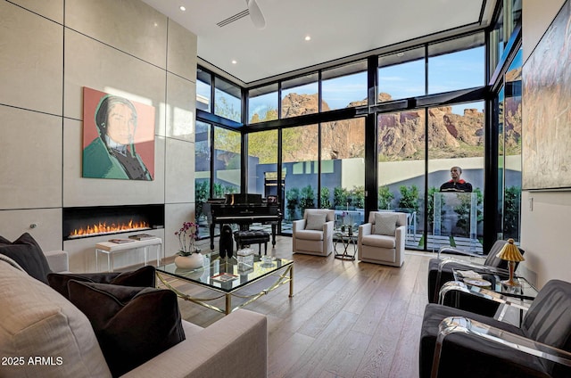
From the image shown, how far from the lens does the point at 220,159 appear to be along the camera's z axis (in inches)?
265

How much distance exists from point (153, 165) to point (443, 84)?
5706 mm

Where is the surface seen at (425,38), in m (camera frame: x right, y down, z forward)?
(2.76, -2.97, 5.02)

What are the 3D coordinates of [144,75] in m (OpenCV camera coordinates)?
(-2.38, -1.92, 4.30)

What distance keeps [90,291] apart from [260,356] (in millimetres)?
808

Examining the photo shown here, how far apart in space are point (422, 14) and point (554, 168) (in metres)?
3.82

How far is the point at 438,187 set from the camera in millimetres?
5141

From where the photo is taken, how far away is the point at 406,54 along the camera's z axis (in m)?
5.38

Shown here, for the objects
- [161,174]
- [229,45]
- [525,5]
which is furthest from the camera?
[229,45]

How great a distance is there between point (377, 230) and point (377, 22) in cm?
374

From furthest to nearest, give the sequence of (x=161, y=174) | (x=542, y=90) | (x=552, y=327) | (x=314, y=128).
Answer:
(x=314, y=128) → (x=161, y=174) → (x=542, y=90) → (x=552, y=327)

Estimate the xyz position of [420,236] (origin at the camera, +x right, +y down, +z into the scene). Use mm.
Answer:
(2794, 987, 5250)

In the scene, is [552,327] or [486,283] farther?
[486,283]

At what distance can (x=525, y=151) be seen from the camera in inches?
93.5

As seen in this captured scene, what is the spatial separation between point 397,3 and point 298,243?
175 inches

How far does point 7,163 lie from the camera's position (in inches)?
116

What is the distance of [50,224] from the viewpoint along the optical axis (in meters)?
3.28

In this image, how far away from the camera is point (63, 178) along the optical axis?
3387mm

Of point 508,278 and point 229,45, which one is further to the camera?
point 229,45

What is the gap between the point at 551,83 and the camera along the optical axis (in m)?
1.79

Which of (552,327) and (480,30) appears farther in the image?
(480,30)

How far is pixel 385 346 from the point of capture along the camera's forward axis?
2.12 meters

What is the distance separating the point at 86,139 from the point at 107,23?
180cm
